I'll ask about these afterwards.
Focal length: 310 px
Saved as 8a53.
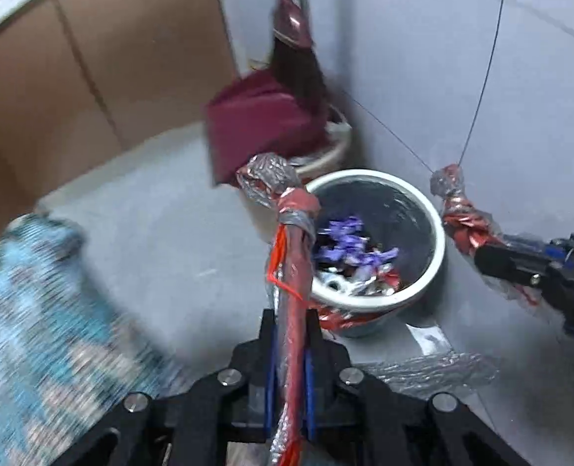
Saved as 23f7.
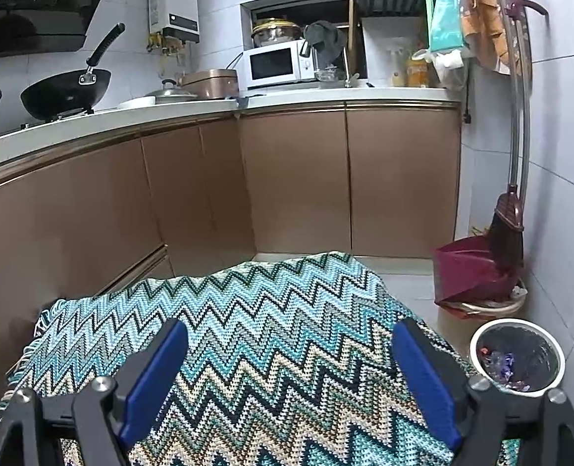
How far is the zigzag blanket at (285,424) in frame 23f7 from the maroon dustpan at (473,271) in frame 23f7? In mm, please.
711 mm
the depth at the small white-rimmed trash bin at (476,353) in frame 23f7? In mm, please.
515 mm
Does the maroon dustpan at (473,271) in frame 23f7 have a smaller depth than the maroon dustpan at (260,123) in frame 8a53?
no
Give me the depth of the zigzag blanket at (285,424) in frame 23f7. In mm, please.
252 mm
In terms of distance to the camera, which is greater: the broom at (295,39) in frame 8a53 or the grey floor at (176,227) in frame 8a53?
the grey floor
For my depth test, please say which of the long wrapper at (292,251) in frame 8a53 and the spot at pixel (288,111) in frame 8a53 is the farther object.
the spot at pixel (288,111) in frame 8a53
